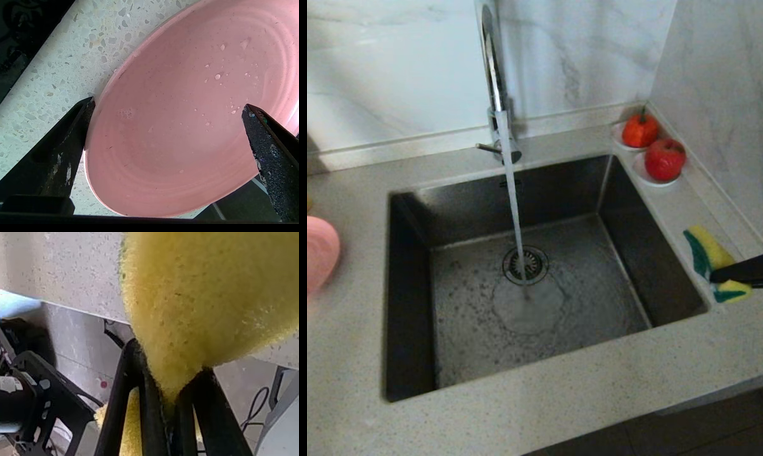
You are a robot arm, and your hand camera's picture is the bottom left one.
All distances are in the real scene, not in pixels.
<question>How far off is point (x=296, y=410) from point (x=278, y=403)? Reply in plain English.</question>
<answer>Approximately 5.7 centimetres.</answer>
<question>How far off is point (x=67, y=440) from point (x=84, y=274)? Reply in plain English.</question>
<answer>Approximately 26.7 centimetres.</answer>
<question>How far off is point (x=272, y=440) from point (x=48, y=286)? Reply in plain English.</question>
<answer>Approximately 84.4 centimetres.</answer>
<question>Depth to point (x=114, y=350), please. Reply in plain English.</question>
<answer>Approximately 214.5 centimetres.</answer>
